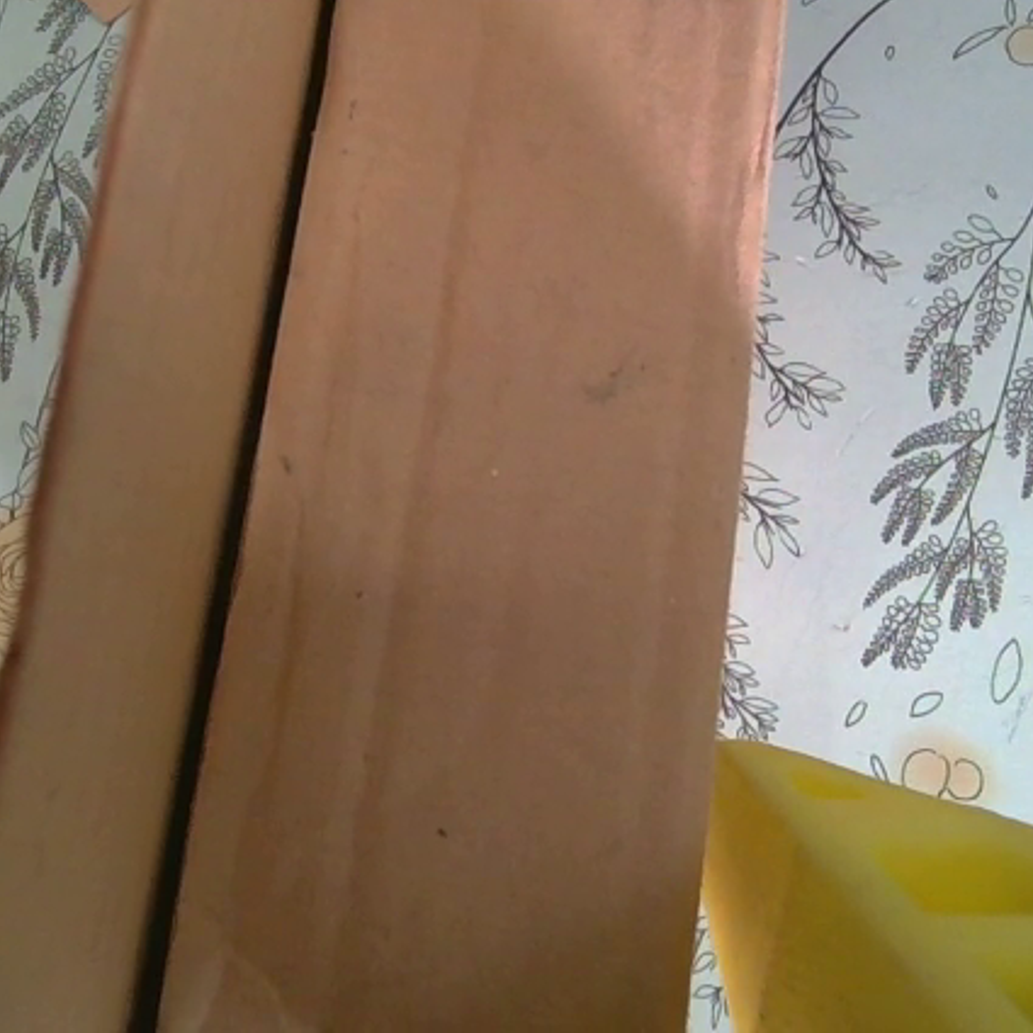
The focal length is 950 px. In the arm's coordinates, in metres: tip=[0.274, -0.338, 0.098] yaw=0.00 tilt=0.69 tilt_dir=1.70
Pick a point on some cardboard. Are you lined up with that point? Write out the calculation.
Cardboard: at (450, 813)
Where the gripper would land if lowered straight down: (425, 797)
Gap right in the picture ≈ 0.005 m
Gap up in the picture ≈ 0.002 m
Picture right, in the arm's axes = (cos(yaw), sin(yaw)) = (cos(0.00), sin(0.00)) = (1.000, 0.000)
Picture up, in the arm's axes = (-sin(yaw), cos(yaw)) = (0.000, 1.000)
Move = gap right * picture right + gap up * picture up = 0.005 * (1.000, 0.000) + 0.002 * (0.000, 1.000) = (0.005, 0.002) m
Goal = tip + move = (0.274, -0.338) + (0.005, 0.002) = (0.279, -0.336) m
Length of the move = sqrt(0.005^2 + 0.002^2) = 0.005 m
Lined up (within 0.02 m)? 0.005 < 0.02, so yes
